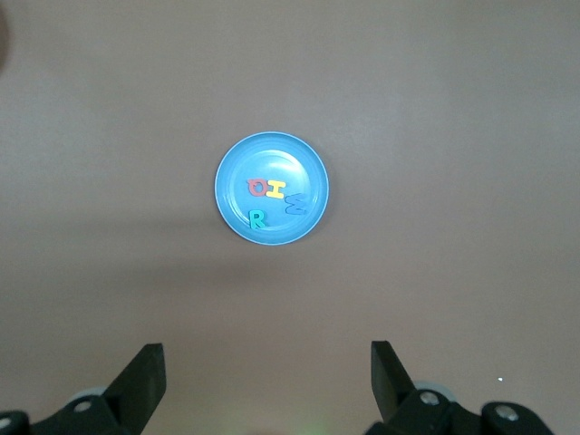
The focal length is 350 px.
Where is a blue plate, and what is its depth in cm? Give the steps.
Position in the image: (270, 178)
Edge pixels: (246, 137), (296, 238)
Apparent span = √((296 - 246)² + (238 - 137)²) = 113 px
True span ≈ 19.6 cm
Distance = focal length · true span / apparent span = 350 · 19.6 / 113 = 60.7 cm
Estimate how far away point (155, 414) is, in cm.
68.9
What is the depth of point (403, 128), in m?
0.625
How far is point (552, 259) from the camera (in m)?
0.666
